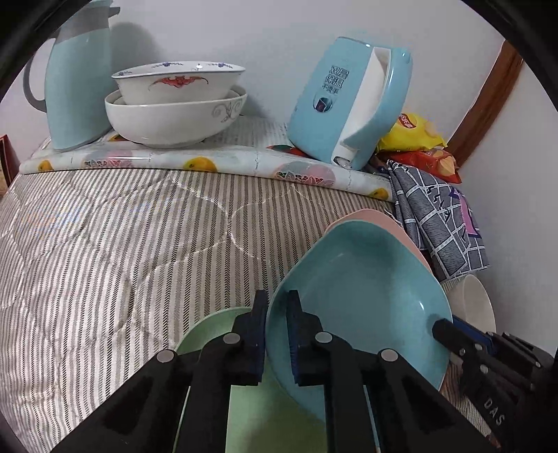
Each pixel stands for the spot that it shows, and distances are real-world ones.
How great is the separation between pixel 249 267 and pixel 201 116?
0.158 m

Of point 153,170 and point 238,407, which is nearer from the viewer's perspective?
point 238,407

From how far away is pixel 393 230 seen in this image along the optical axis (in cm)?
23.3

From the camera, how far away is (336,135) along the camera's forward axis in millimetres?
252

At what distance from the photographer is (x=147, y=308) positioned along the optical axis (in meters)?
0.137

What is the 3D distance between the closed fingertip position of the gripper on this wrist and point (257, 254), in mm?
67

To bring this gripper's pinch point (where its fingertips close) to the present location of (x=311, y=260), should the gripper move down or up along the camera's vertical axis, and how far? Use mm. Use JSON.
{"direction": "up", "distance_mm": 23}

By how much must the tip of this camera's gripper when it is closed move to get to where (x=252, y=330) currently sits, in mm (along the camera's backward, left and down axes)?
(45, 9, 3)

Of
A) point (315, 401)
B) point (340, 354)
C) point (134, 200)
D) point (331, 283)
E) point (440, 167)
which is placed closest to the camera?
point (340, 354)

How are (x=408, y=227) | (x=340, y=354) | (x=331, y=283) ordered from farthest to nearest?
(x=408, y=227), (x=331, y=283), (x=340, y=354)

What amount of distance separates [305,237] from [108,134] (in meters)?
0.331

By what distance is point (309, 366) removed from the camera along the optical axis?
0.069 metres

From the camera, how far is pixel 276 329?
0.364ft

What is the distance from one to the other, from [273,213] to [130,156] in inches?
7.04

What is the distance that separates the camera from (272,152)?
9.99 inches

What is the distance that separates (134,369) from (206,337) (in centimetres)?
6.7

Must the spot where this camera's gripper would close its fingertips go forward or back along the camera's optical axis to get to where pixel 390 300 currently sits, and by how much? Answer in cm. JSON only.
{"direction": "forward", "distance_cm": 2.2}

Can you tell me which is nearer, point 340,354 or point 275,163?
point 340,354

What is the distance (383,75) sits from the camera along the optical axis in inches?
6.38

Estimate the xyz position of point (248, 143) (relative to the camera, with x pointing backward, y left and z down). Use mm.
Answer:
(-286, 40, -144)

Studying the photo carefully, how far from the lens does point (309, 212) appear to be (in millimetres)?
239

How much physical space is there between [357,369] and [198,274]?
0.459 ft

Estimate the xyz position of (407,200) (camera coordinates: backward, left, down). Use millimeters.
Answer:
(-254, -184, -59)

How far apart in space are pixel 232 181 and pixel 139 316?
17.0 cm

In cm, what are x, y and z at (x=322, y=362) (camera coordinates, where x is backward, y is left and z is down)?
(-7.1, -1.8, 4.6)

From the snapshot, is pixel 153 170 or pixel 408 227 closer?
pixel 153 170

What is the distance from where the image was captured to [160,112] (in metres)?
0.155
